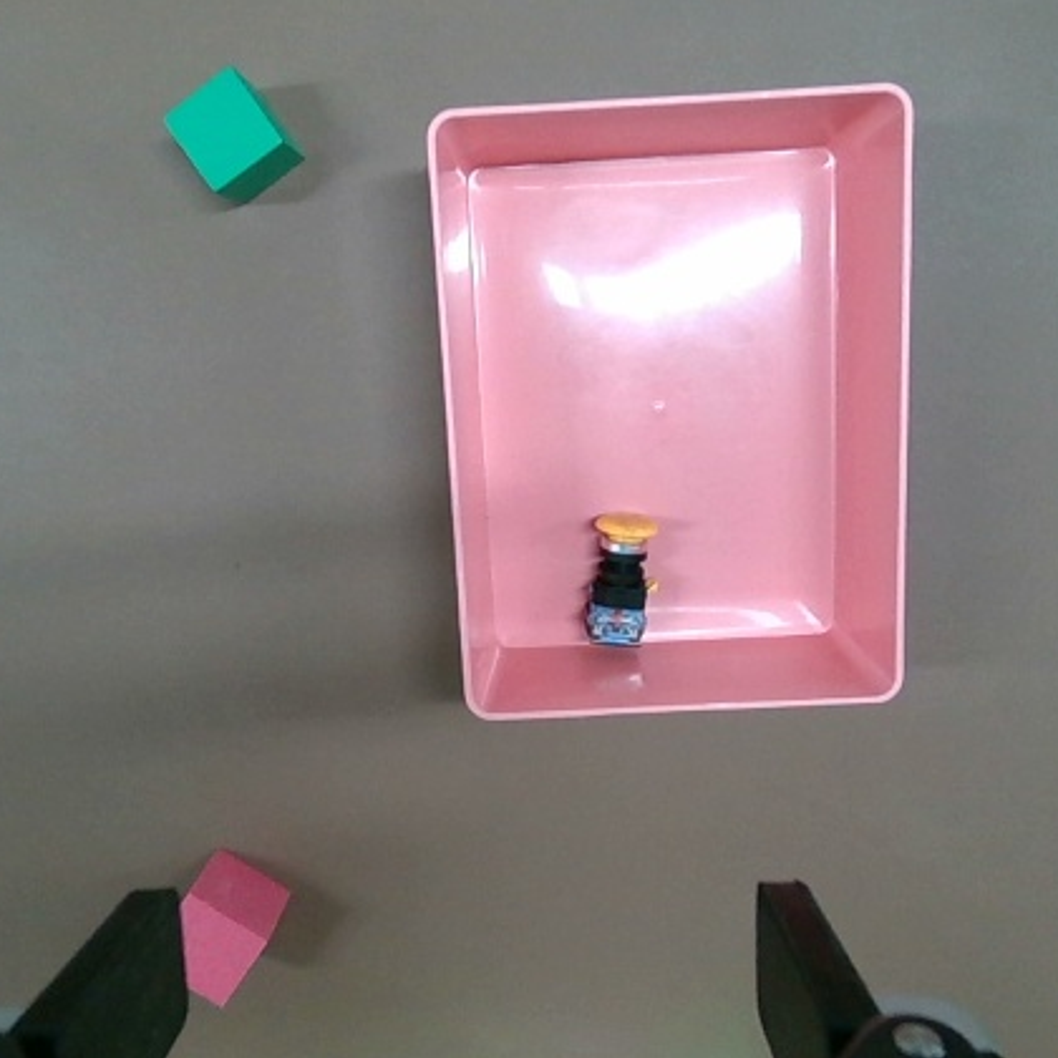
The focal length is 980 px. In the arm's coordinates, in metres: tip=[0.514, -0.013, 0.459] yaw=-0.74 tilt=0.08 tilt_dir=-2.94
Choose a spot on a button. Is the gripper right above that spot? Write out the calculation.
Button: pixel (620, 578)
Spot straight below the gripper: (546, 503)
Gap right in the image ≈ 0.046 m
Gap up in the image ≈ -0.042 m
Image right, in the arm's axes = (cos(yaw), sin(yaw)) = (cos(-0.74), sin(-0.74)) = (0.738, -0.674)
Image up, in the arm's axes = (-sin(yaw), cos(yaw)) = (0.674, 0.738)
Move = gap right × image right + gap up × image up = 0.046 × (0.738, -0.674) + (-0.042) × (0.674, 0.738) = (0.006, -0.062) m
New position = tip + move = (0.514, -0.013) + (0.006, -0.062) = (0.520, -0.075) m
Length of the move = √(0.006² + (-0.062)²) = 0.062 m
Lined up (within 0.02 m)? 0.062 ≥ 0.02, so no
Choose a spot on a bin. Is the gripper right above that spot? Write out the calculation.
Bin: pixel (681, 696)
Spot straight below the gripper: (546, 503)
Gap right in the image ≈ 0.078 m
Gap up in the image ≈ -0.098 m
Image right, in the arm's axes = (cos(yaw), sin(yaw)) = (cos(-0.74), sin(-0.74)) = (0.738, -0.674)
Image up, in the arm's axes = (-sin(yaw), cos(yaw)) = (0.674, 0.738)
Move = gap right × image right + gap up × image up = 0.078 × (0.738, -0.674) + (-0.098) × (0.674, 0.738) = (-0.008, -0.125) m
New position = tip + move = (0.514, -0.013) + (-0.008, -0.125) = (0.506, -0.138) m
Length of the move = √((-0.008)² + (-0.125)²) = 0.125 m
Lined up (within 0.02 m)? 0.125 ≥ 0.02, so no
